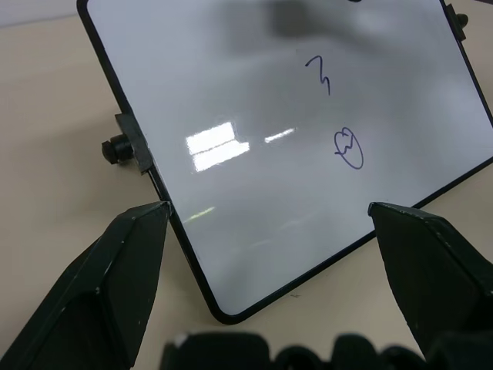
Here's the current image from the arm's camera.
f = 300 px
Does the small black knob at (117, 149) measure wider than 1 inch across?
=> No
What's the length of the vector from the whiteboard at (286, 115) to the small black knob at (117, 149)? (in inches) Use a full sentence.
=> Between the whiteboard at (286, 115) and the small black knob at (117, 149), the distance is 4.0 inches.
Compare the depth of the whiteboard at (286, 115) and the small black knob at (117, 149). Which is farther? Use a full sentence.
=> Comparing the small black knob at (117, 149) and the whiteboard at (286, 115), the more distant object is the whiteboard.
